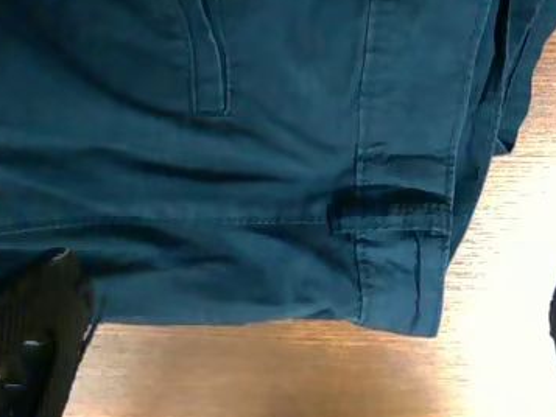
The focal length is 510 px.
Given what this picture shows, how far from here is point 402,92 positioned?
0.699ft

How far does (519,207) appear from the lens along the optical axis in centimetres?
23.7

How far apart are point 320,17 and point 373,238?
9.9 centimetres

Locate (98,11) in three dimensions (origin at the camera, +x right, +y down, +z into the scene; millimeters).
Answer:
(-78, -86, 225)

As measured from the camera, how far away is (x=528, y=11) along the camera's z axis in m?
0.201

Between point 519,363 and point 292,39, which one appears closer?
point 292,39

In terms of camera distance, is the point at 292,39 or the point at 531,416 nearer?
the point at 292,39

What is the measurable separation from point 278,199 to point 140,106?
75 mm

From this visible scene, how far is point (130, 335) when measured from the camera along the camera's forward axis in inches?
11.07

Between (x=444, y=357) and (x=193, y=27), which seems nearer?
(x=193, y=27)

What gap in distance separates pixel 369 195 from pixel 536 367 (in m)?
0.133

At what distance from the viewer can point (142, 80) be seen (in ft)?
0.756

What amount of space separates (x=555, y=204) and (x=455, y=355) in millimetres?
93

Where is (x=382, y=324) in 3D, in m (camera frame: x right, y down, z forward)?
(0.051, 0.056, 0.243)

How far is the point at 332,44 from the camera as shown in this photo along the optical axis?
0.210m

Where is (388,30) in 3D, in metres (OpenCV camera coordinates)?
(0.046, -0.074, 0.203)

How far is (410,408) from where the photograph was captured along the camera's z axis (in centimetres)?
27.0

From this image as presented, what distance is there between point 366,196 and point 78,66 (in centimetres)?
14.2

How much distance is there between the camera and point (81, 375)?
29.1cm

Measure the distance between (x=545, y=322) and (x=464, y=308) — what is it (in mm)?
42

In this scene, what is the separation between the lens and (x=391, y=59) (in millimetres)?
208
